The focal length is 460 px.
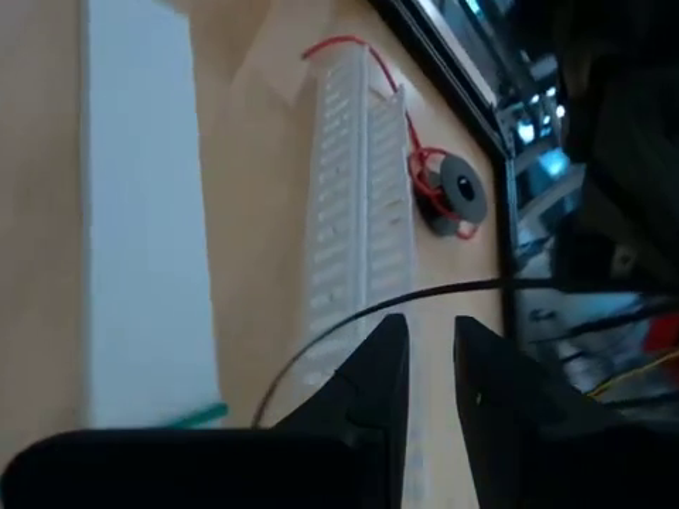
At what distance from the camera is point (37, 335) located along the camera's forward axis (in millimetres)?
166

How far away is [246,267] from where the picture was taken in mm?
245

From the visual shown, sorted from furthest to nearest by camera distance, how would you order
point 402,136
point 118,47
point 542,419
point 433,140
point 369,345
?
1. point 433,140
2. point 402,136
3. point 118,47
4. point 369,345
5. point 542,419

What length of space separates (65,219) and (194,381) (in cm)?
8.2

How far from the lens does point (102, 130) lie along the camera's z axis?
208mm

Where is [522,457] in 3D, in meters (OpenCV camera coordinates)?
(0.025, 0.027, 0.059)

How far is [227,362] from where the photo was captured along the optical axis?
0.716ft

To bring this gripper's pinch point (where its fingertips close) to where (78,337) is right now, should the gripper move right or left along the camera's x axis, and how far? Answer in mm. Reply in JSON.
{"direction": "left", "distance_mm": 115}

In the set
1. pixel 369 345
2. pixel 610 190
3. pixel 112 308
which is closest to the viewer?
pixel 369 345

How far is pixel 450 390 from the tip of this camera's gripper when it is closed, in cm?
27.0

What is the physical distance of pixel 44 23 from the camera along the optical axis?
0.675 feet

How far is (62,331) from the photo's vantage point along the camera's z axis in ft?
0.564

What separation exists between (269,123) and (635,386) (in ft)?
9.271

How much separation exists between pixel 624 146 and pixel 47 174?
0.212 metres

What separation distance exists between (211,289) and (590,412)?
19.1cm

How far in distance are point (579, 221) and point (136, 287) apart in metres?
0.187

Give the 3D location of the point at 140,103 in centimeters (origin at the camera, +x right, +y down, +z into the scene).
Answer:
(-9.4, -7.2, 22.7)

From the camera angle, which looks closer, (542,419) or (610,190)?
(542,419)

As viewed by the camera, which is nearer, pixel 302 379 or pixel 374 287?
pixel 302 379

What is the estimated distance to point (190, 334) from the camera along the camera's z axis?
0.207 m

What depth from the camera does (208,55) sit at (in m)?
0.274

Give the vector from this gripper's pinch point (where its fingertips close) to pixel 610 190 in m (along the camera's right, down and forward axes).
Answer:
(0.078, -0.042, 0.050)

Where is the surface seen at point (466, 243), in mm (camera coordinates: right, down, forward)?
(131, -11, 464)

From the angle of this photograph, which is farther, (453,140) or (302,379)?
(453,140)

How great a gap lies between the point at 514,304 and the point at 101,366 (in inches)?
15.85

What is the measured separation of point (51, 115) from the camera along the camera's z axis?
195 millimetres

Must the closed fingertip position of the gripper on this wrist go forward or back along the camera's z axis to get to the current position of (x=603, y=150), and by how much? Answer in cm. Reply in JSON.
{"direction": "forward", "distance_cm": 4.6}
